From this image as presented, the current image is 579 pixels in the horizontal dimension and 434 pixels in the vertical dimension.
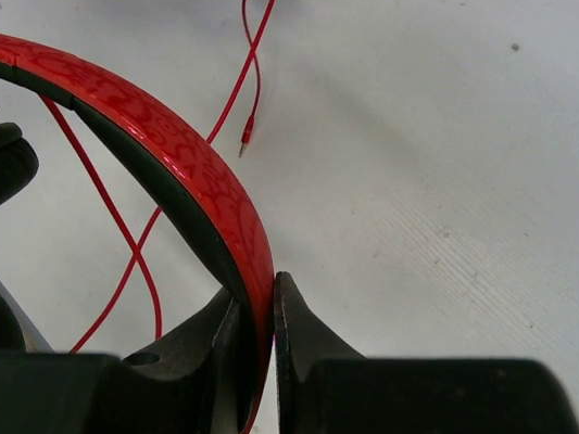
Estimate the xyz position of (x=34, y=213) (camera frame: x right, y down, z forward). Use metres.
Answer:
(-0.267, -0.004, 0.436)

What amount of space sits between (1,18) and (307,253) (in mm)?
437

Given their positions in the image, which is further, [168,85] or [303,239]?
[168,85]

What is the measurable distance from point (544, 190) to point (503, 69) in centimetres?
10.1

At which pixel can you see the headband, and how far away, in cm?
(204, 184), 10.6 cm

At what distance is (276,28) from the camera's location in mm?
394

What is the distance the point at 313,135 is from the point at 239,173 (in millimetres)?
74

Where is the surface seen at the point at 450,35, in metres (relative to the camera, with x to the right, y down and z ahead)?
(0.132, -0.149, 0.356)

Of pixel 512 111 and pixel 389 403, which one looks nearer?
pixel 389 403

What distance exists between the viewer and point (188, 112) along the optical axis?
406 mm

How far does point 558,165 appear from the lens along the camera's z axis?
12.84 inches

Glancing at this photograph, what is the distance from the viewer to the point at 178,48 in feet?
1.36

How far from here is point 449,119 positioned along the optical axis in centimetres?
34.9

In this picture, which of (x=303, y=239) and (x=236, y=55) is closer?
(x=303, y=239)

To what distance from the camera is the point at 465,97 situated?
0.35m

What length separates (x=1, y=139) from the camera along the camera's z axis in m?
0.13

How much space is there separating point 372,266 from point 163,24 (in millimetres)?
309

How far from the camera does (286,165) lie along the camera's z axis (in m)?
0.38
